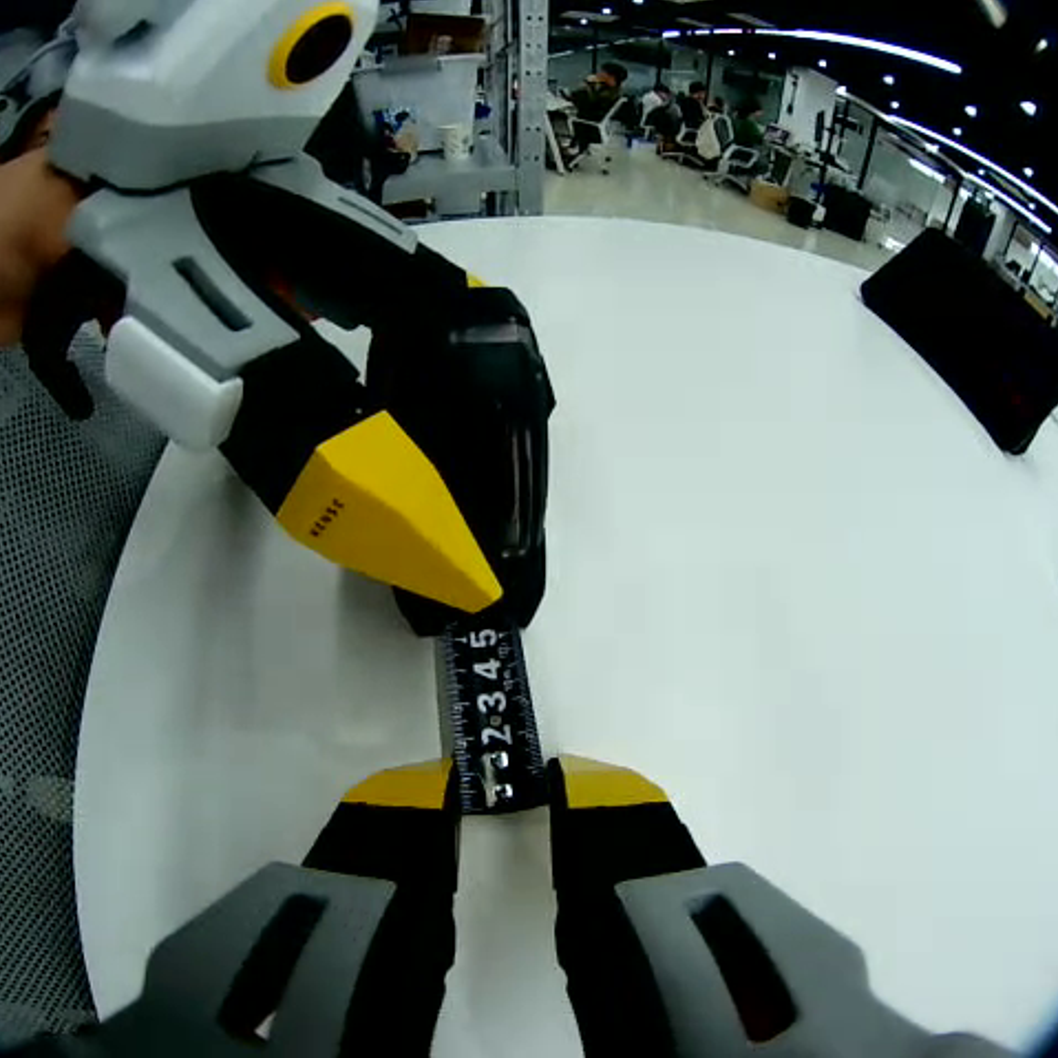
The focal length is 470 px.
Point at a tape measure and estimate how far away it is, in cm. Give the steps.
Location: (484, 692)
Edge pixels: (447, 723), (530, 708)
Span in pixels = √((530 − 447)² + (723 − 708)²) = 84 px
Real span ≈ 2.2 cm
Distance from the camera = focal length × real span ÷ span in pixels = 470 × 2.2 ÷ 84 = 12.3 cm
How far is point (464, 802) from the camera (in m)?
0.102
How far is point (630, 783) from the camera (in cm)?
8.8
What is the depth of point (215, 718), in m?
0.132
